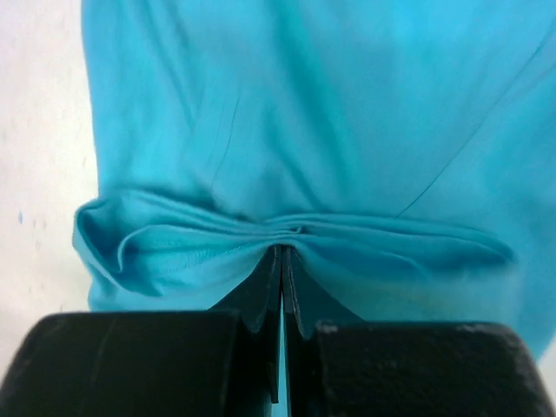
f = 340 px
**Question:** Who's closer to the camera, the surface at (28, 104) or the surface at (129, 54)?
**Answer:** surface at (129, 54)

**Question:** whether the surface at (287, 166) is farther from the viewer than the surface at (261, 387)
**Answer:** Yep

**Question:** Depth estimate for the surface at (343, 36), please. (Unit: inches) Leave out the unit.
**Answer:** 5.3

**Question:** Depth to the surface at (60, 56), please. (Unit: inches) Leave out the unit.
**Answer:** 6.6

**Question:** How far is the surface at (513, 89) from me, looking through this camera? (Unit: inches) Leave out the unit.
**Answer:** 4.9

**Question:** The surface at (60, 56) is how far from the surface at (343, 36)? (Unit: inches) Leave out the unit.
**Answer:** 5.5

